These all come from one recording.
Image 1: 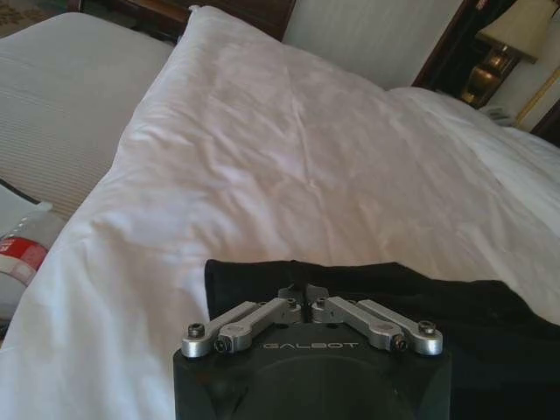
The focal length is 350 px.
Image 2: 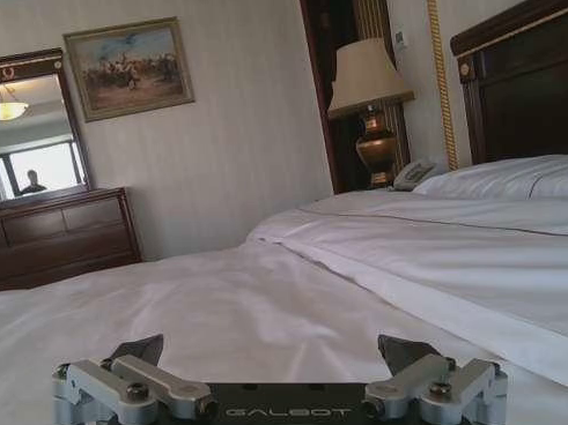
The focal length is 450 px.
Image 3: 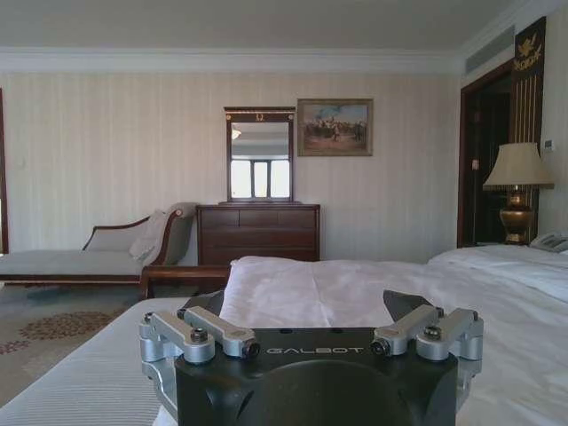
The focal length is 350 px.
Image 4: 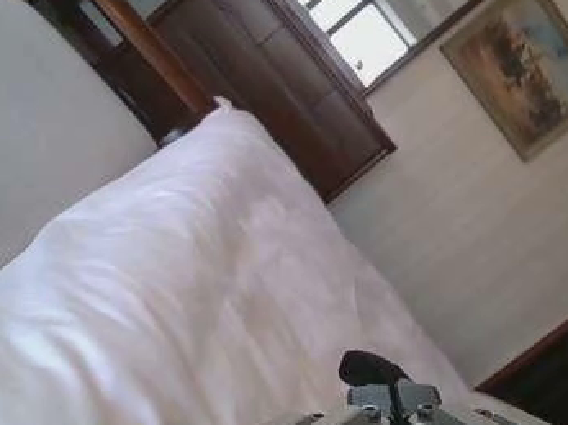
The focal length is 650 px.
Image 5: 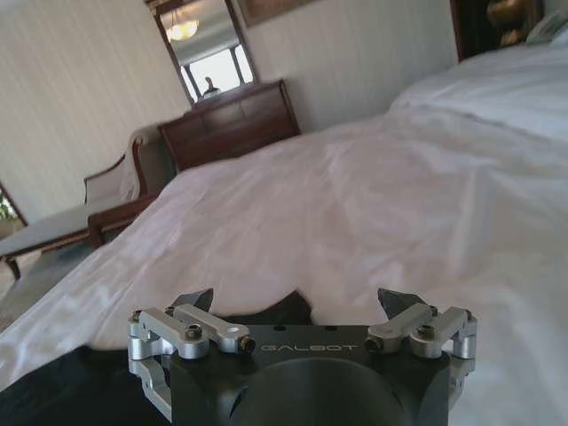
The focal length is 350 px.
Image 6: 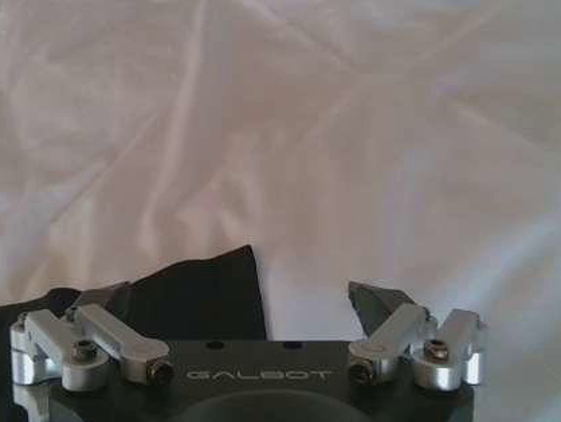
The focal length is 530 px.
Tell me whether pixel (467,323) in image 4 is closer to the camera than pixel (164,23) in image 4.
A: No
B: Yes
A
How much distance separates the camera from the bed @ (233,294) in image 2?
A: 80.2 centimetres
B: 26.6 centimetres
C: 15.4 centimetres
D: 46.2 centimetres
A
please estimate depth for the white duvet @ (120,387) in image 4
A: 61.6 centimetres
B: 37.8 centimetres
B
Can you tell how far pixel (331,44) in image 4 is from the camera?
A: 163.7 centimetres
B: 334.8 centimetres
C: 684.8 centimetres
B
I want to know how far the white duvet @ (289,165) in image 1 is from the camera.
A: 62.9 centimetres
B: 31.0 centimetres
A
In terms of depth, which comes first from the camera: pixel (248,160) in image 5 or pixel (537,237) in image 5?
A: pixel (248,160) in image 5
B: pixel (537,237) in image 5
B
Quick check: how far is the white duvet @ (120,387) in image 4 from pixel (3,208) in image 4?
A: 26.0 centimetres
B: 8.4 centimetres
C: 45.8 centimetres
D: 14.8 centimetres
C
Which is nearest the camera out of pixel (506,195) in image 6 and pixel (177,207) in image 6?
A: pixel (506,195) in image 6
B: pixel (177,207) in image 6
A
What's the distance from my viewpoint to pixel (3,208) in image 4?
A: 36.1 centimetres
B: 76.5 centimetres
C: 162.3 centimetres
B
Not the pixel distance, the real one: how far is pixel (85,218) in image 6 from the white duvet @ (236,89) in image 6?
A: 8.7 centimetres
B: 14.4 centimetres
B
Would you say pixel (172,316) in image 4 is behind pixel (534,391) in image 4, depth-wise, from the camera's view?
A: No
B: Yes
A
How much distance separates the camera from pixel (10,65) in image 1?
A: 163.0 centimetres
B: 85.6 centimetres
B
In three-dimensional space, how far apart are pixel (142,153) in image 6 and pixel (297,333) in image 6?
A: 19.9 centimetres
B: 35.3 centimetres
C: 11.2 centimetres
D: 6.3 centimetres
A
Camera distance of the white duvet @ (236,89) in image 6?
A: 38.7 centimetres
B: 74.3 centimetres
A
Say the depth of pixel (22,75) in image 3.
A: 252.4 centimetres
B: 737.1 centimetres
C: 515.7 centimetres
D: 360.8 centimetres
D
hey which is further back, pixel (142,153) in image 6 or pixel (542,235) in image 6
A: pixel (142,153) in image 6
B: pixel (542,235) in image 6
A
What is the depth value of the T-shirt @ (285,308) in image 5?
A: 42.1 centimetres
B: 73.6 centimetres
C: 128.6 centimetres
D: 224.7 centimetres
A
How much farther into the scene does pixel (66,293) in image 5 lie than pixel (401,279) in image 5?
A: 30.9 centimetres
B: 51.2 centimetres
A
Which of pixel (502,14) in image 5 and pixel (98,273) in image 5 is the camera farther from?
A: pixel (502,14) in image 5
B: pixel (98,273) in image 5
A
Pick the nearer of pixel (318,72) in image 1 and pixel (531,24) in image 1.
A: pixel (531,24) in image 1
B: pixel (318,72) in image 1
B
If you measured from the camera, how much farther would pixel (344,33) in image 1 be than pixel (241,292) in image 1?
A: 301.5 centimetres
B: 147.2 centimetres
A
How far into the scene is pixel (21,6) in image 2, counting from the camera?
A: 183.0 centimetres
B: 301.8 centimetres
B
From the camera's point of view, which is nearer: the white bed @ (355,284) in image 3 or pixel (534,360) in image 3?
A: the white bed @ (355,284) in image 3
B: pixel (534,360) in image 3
B
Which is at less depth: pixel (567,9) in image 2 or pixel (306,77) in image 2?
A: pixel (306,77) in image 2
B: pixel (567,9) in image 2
B
